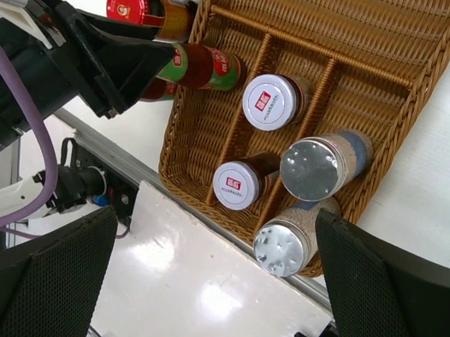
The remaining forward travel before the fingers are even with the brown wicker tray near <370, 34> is 291 millimetres.
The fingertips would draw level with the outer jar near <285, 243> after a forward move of 77 millimetres.
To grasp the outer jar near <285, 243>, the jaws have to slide right.
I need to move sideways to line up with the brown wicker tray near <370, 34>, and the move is 168 millimetres to the right.
